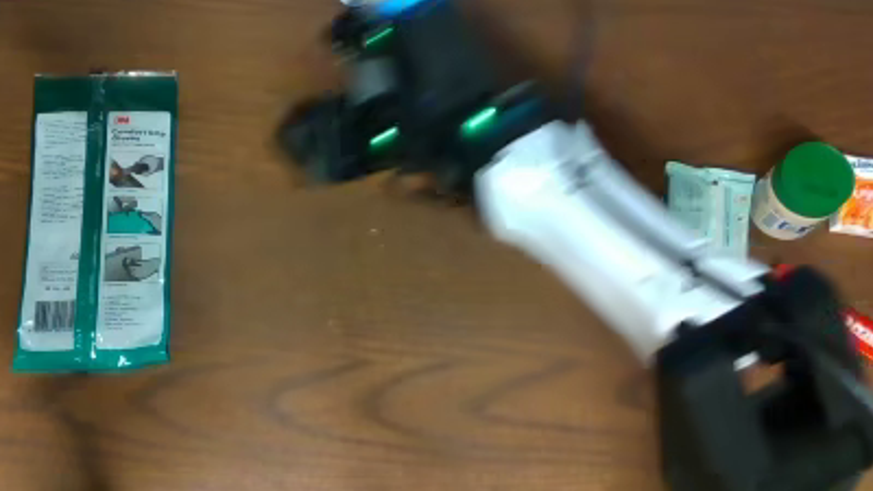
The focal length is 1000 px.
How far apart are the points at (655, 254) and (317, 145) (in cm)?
32.7
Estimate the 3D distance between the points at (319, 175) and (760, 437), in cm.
41.0
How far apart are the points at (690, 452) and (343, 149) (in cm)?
36.9
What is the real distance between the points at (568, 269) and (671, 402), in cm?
11.6
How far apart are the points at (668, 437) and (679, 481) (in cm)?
3.3
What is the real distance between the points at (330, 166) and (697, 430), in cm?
37.1
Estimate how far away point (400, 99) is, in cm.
69.0
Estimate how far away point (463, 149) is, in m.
0.62
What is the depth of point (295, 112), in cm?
76.6
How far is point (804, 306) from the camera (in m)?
0.47
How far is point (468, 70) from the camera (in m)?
0.67
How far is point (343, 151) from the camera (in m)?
0.77
